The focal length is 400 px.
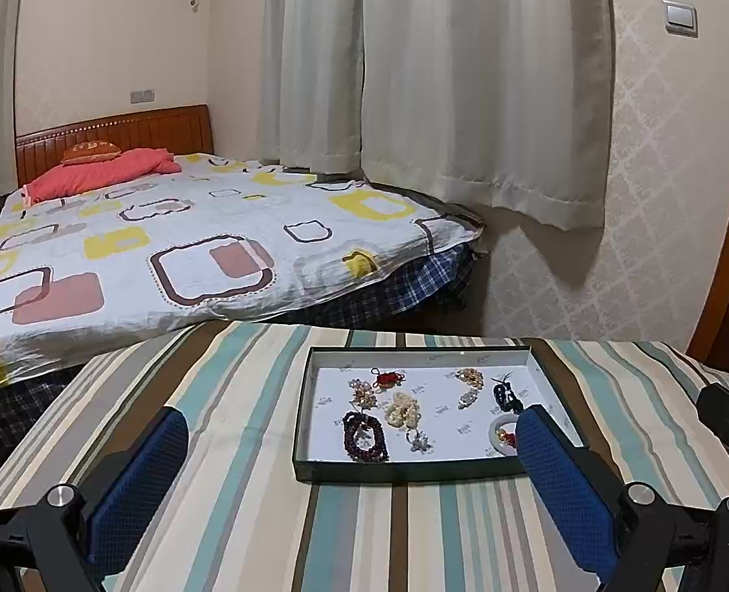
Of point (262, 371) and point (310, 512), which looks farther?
point (262, 371)

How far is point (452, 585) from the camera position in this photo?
0.889 ft

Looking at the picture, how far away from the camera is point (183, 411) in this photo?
45.3cm

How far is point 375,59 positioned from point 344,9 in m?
0.275

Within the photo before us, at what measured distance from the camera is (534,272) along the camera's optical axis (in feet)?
3.574

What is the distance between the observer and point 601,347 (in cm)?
65.3

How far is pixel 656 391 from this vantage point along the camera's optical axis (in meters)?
0.493

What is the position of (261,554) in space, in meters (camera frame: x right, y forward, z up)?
(-0.091, 0.293, -0.231)

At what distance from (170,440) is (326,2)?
155.8 centimetres

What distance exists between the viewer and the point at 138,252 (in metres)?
0.801

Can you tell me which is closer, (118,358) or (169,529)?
(169,529)

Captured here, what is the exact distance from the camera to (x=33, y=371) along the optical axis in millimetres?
483

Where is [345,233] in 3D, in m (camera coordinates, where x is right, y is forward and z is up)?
(-0.048, 1.010, 0.160)

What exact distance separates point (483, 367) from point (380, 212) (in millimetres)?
685

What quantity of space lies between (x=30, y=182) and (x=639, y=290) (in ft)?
9.611

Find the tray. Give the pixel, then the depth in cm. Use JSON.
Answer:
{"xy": [405, 471], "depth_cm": 37.0}

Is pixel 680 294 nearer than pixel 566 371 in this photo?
No

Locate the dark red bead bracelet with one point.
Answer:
(366, 435)

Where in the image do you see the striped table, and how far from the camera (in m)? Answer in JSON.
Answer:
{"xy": [353, 581], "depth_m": 0.276}

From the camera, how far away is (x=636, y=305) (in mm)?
873
